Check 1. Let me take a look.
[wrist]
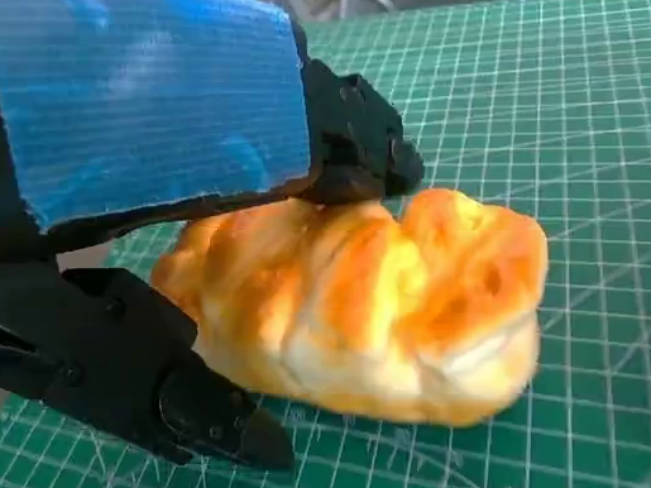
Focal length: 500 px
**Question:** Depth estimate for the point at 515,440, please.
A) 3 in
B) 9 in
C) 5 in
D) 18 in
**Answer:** C

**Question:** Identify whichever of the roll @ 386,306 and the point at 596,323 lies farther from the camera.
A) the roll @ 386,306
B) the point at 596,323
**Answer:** B

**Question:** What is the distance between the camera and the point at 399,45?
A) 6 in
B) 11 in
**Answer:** B

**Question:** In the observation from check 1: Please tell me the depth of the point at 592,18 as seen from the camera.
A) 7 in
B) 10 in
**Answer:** B

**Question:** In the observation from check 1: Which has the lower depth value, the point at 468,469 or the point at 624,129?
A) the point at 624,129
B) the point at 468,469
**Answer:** B

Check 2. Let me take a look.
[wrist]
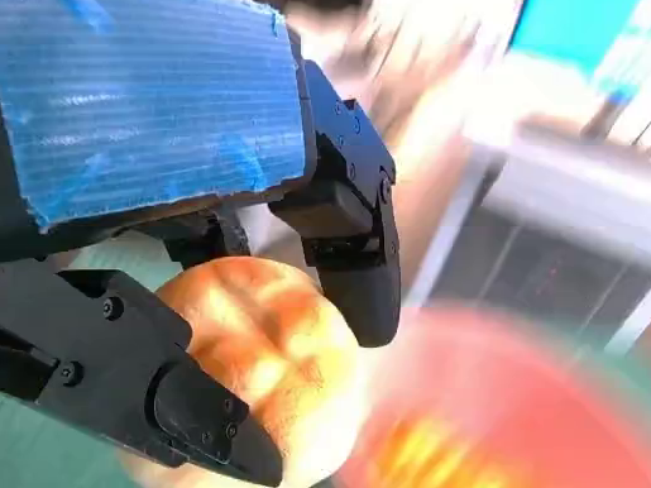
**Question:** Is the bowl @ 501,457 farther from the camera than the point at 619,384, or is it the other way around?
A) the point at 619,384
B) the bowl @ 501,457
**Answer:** A

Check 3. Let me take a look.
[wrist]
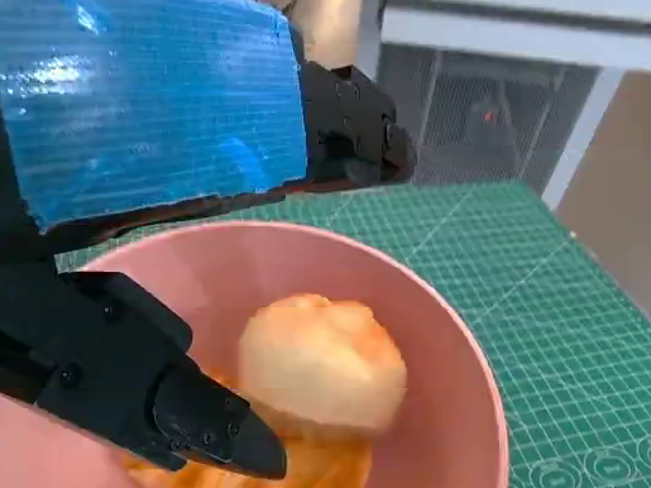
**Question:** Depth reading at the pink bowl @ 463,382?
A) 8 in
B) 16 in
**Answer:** A

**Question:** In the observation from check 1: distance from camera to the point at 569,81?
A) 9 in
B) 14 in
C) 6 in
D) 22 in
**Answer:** A

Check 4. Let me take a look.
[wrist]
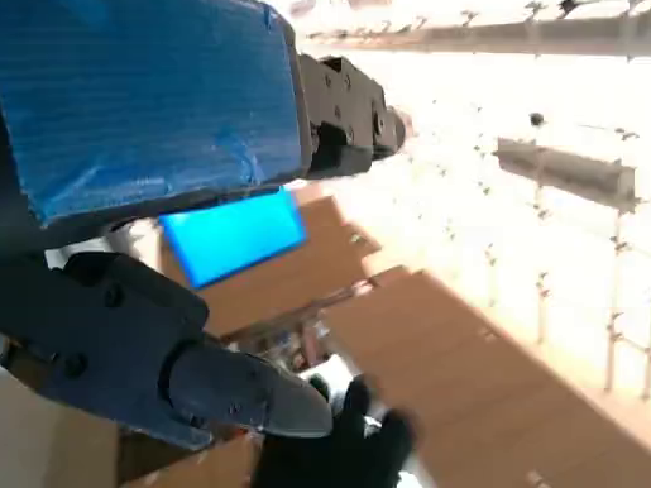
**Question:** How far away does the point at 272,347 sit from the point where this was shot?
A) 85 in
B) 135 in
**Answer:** B

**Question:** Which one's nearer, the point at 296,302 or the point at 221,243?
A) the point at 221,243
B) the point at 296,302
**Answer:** A

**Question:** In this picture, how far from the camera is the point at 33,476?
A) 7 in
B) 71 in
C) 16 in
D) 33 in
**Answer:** B

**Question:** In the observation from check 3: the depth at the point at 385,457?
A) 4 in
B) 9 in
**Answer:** B

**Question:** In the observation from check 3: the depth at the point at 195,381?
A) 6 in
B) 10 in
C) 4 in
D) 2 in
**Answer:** C

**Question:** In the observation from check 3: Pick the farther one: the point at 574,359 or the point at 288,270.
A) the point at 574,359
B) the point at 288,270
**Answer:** A

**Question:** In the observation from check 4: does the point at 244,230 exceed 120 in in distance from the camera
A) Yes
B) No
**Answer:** B

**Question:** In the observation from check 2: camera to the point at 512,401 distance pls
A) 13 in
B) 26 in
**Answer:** A

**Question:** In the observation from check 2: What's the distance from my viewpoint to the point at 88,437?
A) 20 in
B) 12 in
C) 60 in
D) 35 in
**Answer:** B

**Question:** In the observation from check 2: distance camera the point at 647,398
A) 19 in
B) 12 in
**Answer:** A

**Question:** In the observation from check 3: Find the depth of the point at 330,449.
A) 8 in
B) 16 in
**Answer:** A

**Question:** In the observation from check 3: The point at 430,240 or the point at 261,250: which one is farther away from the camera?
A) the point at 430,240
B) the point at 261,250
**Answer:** A

